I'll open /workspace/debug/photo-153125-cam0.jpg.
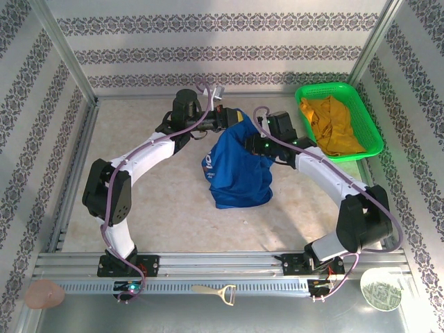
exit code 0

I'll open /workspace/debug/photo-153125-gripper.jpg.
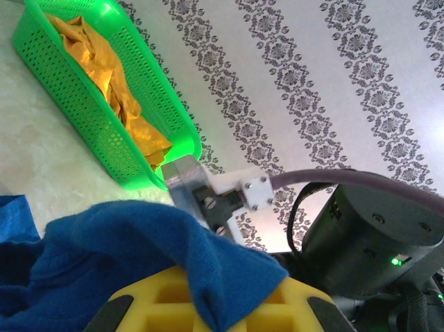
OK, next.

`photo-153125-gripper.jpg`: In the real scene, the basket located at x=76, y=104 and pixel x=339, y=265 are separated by 40.7 cm, point to point.
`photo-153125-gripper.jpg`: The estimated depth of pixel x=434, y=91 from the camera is 51.5 cm.
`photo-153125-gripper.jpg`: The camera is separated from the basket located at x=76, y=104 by 40.8 cm.
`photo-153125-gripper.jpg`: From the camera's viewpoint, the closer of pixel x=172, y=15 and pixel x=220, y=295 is pixel x=220, y=295.
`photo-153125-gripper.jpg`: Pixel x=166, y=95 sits 61.2 cm from the camera.
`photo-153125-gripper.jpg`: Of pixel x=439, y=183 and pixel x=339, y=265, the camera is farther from pixel x=439, y=183.
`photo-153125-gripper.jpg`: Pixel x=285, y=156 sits 62.7 cm from the camera.
